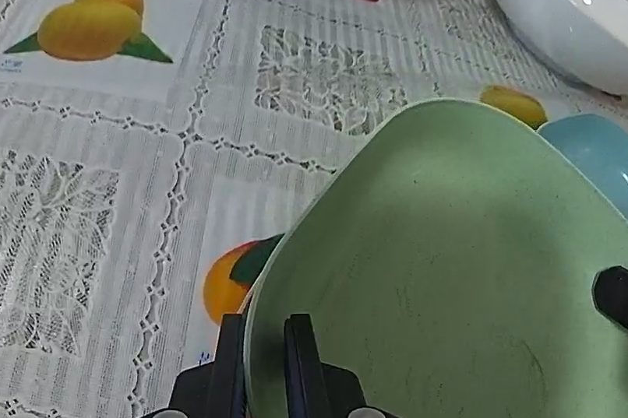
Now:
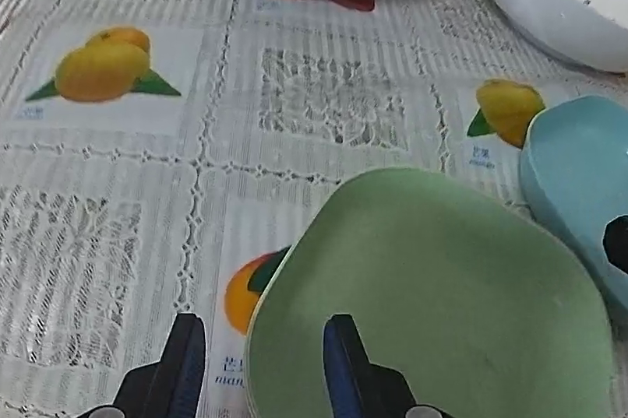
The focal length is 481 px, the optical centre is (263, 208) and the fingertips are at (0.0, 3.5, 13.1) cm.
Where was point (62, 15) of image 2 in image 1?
out of view
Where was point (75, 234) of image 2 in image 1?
[43, 200]
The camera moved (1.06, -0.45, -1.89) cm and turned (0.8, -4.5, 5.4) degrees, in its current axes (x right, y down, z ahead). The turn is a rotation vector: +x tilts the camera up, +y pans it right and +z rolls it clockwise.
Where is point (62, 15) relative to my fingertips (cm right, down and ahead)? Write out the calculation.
Match in image 1: out of view, so can't triangulate
Estimated depth: about 28.2 cm
Right of the camera: about -13.4 cm
Down from the camera: about -12.9 cm
Offset = (right, down, depth) - fingertips = (-13.4, -12.9, 28.2) - (0.0, 3.5, 13.1) = (-13.4, -16.4, 15.1) cm
Between the fingers? no
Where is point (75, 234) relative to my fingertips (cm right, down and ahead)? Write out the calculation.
Match in image 1: (43, 200)
Lens distortion: too large to triangulate
Estimated depth: about 20.1 cm
Right of the camera: about -8.3 cm
Down from the camera: about 1.2 cm
Offset = (right, down, depth) - fingertips = (-8.3, 1.2, 20.1) - (0.0, 3.5, 13.1) = (-8.3, -2.3, 7.0) cm
Between the fingers? no
